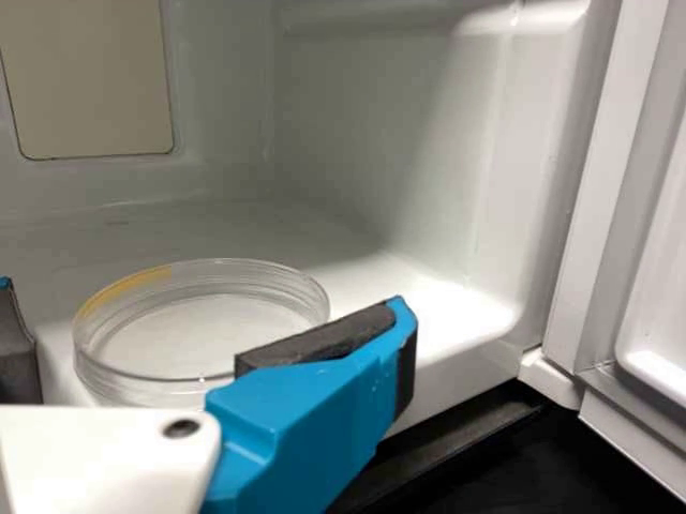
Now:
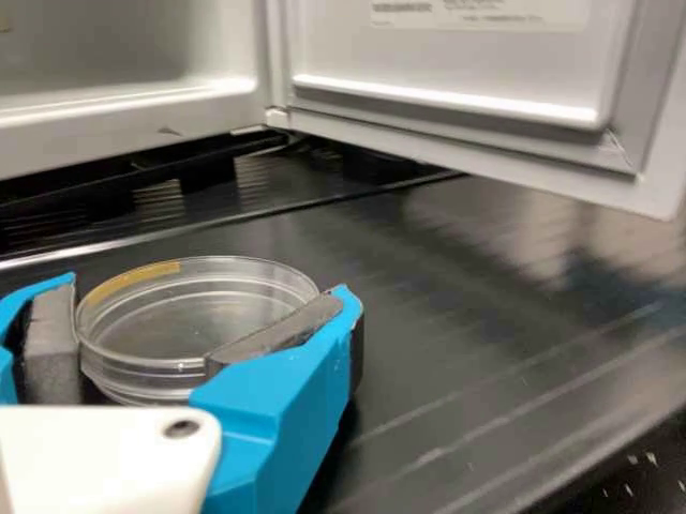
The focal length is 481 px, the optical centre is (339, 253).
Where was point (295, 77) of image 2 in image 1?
[627, 354]
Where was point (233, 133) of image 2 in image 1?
[456, 403]
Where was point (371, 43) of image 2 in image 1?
out of view
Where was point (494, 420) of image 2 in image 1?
out of view
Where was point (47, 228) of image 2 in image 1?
out of view
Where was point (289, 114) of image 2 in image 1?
[580, 390]
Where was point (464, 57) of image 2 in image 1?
out of view
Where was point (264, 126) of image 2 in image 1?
[511, 377]
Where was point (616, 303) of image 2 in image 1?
out of view
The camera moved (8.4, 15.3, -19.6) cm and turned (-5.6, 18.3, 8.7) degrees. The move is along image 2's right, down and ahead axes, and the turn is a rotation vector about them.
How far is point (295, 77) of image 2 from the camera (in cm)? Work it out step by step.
Match in image 1: (627, 354)
Lens distortion: small
Corrected for the turn = (627, 354) rotated by (5.6, -18.3, -8.7) degrees = (452, 268)
Shift in y = 268 - 77 = 191 px
Pixels from centre = 268 - 253 = 15 px
Depth = (focal length × move down - pixels from centre × move ahead) / shift = (481 × 15.3 - 15 × (-19.6)) / 191 = (7359.3 - (-294)) / 191 = 7653.3 / 191 = 40.1 cm
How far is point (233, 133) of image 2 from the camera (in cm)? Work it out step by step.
Match in image 1: (456, 403)
Lens distortion: small
Corrected for the turn = (456, 403) rotated by (5.6, -18.3, -8.7) degrees = (316, 342)
Shift in y = 342 - 133 = 209 px
Pixels from centre = 342 - 253 = 89 px
Depth = (focal length × move down - pixels from centre × move ahead) / shift = (481 × 15.3 - 89 × (-19.6)) / 209 = (7359.3 - (-1744.4)) / 209 = 9103.7 / 209 = 43.6 cm
